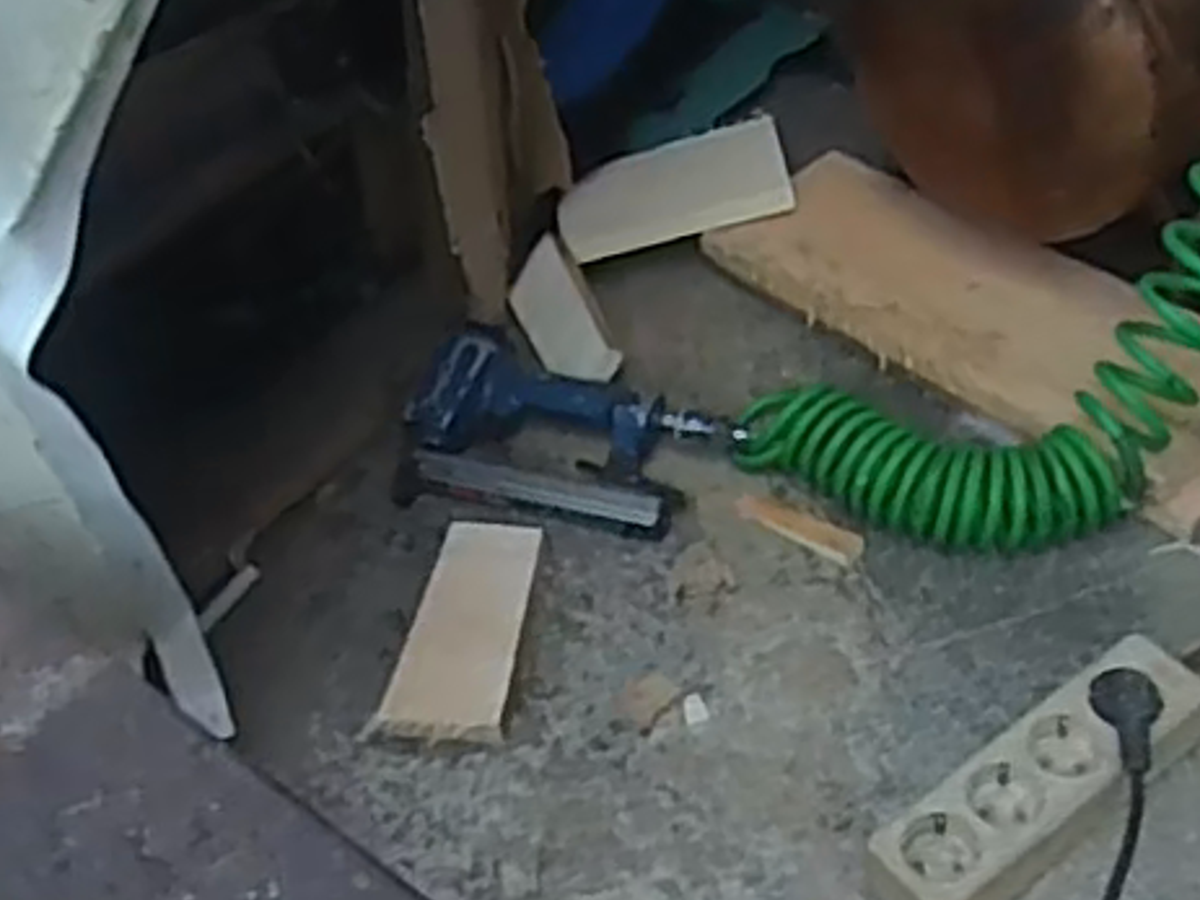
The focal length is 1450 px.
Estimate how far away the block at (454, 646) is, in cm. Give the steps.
Endpoints: (481, 520), (429, 743)
Physical size ≈ 13.7 cm
Size in pixels = √((481 − 429)² + (743 − 520)²) = 229 px
Depth = focal length × physical size / size in pixels = 1450 × 13.7 / 229 = 86.7 cm
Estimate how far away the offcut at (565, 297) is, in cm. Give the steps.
Endpoints: (538, 240), (606, 381)
Physical size ≈ 11.3 cm
Size in pixels = √((606 − 538)² + (381 − 240)²) = 157 px
Depth = focal length × physical size / size in pixels = 1450 × 11.3 / 157 = 104.4 cm
